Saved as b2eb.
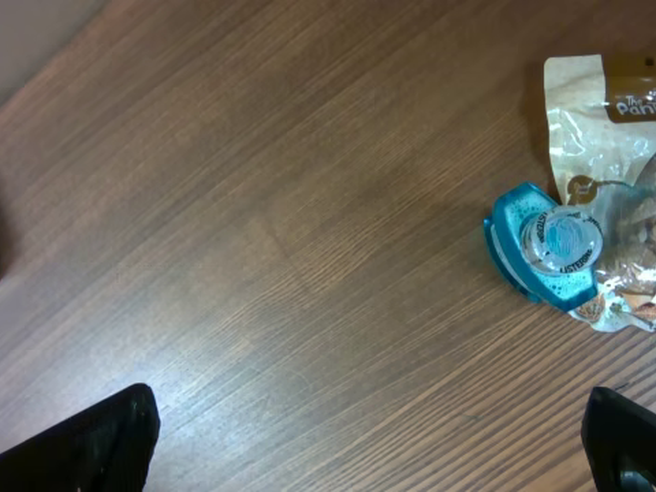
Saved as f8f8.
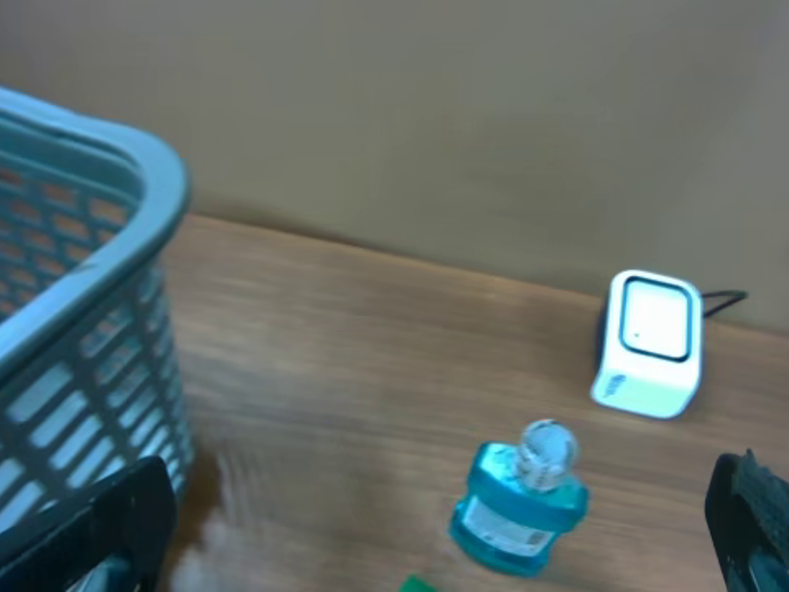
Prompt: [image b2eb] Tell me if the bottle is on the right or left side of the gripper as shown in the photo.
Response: right

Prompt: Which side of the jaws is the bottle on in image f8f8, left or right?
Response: right

